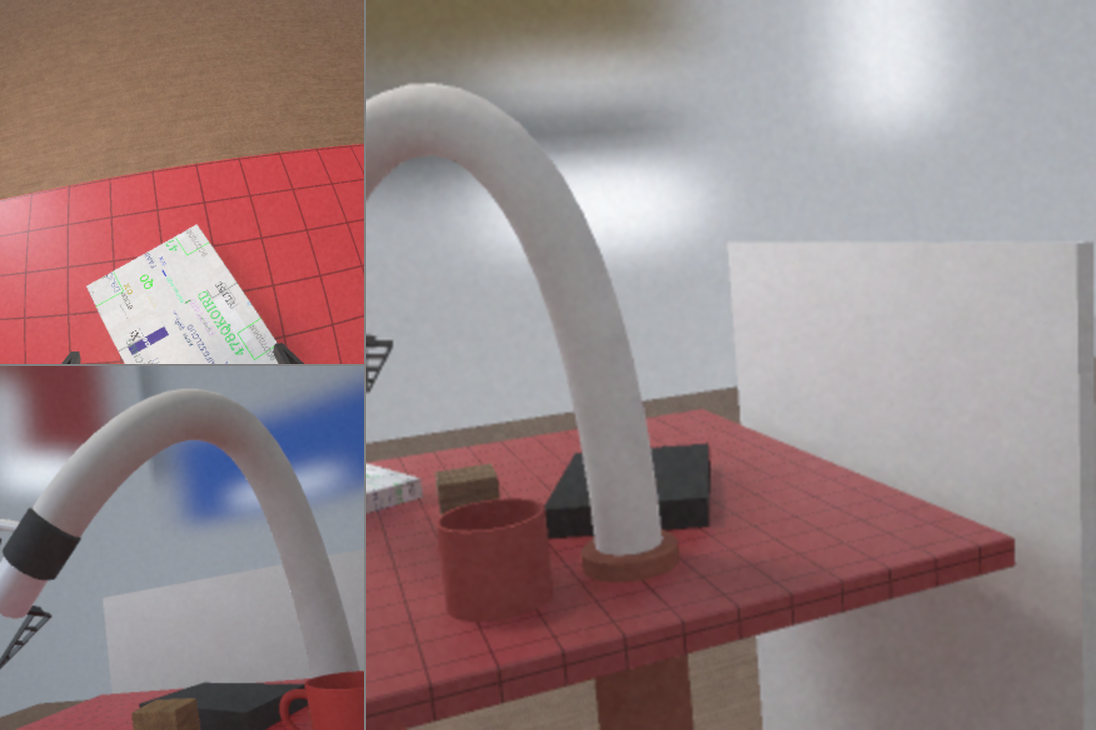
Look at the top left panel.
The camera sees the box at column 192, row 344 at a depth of 23.2 cm.
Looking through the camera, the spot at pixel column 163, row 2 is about 224.3 cm away.
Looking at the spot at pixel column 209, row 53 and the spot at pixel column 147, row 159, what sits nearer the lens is the spot at pixel column 147, row 159.
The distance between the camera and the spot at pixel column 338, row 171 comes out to 34.4 cm.
